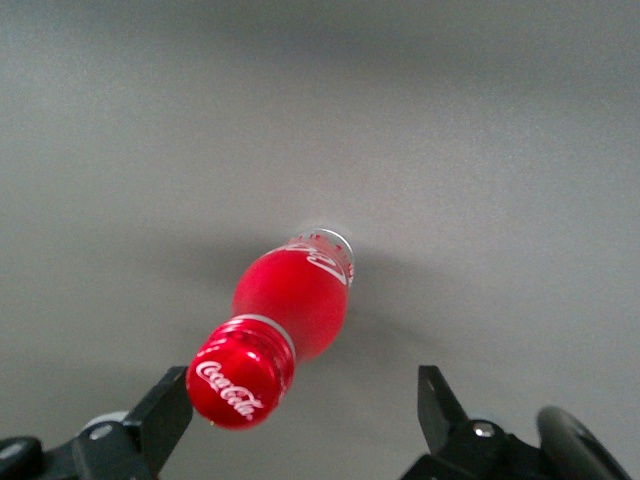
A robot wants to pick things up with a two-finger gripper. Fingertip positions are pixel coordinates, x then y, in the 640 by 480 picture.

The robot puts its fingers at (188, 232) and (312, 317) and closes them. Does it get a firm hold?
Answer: No

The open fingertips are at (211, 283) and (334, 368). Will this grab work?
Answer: Yes

